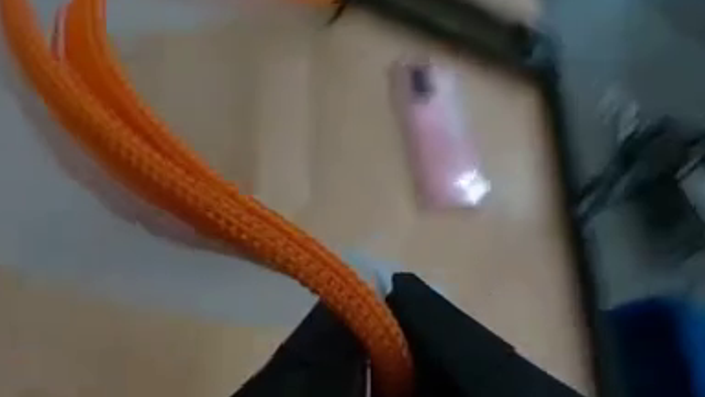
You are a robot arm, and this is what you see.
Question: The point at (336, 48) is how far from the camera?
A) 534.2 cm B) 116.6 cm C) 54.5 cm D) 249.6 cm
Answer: C

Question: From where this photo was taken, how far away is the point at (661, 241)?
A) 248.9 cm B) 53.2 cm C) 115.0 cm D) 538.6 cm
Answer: A

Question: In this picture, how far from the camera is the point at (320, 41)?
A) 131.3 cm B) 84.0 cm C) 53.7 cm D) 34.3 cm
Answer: C

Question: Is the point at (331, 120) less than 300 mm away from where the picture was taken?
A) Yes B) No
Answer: B

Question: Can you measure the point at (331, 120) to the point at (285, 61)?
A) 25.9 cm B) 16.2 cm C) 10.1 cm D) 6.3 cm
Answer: D

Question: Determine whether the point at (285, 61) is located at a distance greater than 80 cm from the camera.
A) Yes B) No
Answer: B

